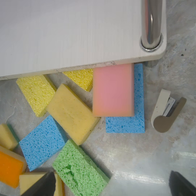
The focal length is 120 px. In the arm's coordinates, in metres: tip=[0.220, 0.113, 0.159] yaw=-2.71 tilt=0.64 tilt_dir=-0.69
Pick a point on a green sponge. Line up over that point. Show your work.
Green sponge: at (79, 171)
Going straight down, the gripper lands at: (138, 145)
Offset right in the image ≈ -0.120 m
Offset up in the image ≈ -0.054 m
Image right, in the arm's axes = (cos(yaw), sin(yaw)) = (cos(-2.71), sin(-2.71)) = (-0.908, -0.418)
Image up, in the arm's axes = (-sin(yaw), cos(yaw)) = (0.418, -0.908)
Move = offset right × image right + offset up × image up = -0.120 × (-0.908, -0.418) + (-0.054) × (0.418, -0.908) = (0.086, 0.099) m
New position = tip + move = (0.220, 0.113) + (0.086, 0.099) = (0.306, 0.212) m
Length of the move = √(0.086² + 0.099²) = 0.131 m
Lined up before moving (within 0.02 m)? 0.131 ≥ 0.02, so no
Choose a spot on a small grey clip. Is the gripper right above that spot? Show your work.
Small grey clip: at (166, 111)
Going straight down, the gripper lands at: (138, 145)
Offset right in the image ≈ 0.050 m
Offset up in the image ≈ 0.060 m
Image right, in the arm's axes = (cos(yaw), sin(yaw)) = (cos(-2.71), sin(-2.71)) = (-0.908, -0.418)
Image up, in the arm's axes = (-sin(yaw), cos(yaw)) = (0.418, -0.908)
Move = offset right × image right + offset up × image up = 0.050 × (-0.908, -0.418) + 0.060 × (0.418, -0.908) = (-0.020, -0.075) m
New position = tip + move = (0.220, 0.113) + (-0.020, -0.075) = (0.200, 0.038) m
Length of the move = √((-0.020)² + (-0.075)²) = 0.078 m
Lined up (within 0.02 m)? 0.078 ≥ 0.02, so no
